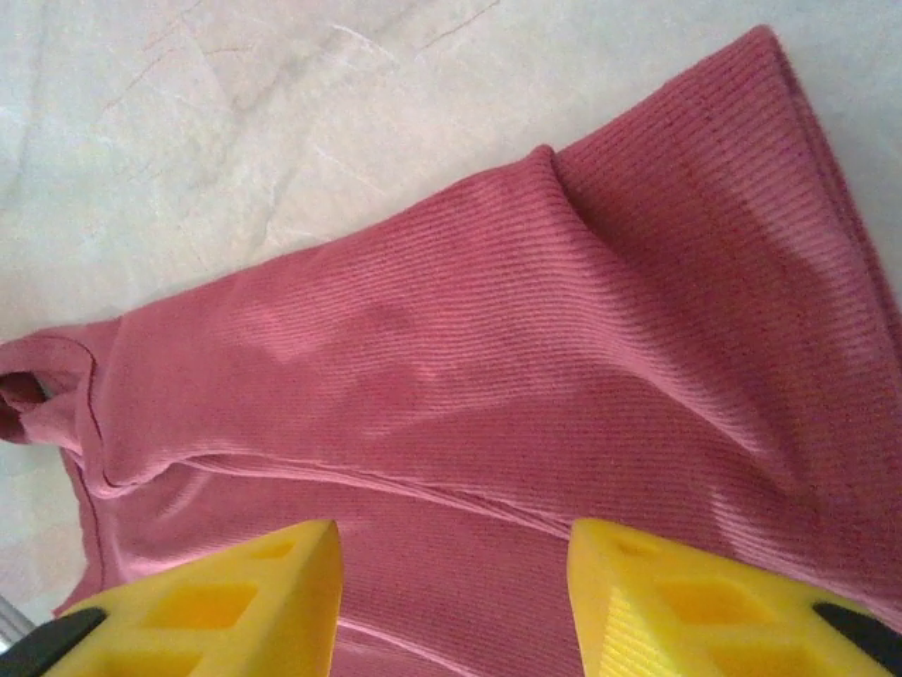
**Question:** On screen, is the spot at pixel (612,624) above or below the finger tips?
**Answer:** The spot at pixel (612,624) appears below the finger tips in the shot.

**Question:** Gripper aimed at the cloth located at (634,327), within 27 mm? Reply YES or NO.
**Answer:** NO

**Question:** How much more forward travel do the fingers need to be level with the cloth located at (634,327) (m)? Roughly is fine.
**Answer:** The fingertips would draw even with the cloth located at (634,327) after a forward move of 0.03 m.

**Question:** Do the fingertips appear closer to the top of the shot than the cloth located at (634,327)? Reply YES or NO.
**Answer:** NO.

